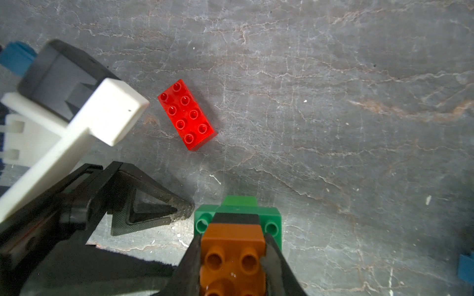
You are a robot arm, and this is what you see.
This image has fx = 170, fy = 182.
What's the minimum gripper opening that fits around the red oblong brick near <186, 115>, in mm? 32 millimetres.
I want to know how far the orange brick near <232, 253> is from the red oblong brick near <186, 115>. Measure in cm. 12.7 centimetres.
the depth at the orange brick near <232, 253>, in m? 0.081 metres.
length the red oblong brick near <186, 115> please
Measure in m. 0.066 metres.
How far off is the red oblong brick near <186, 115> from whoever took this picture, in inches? 6.7 inches.
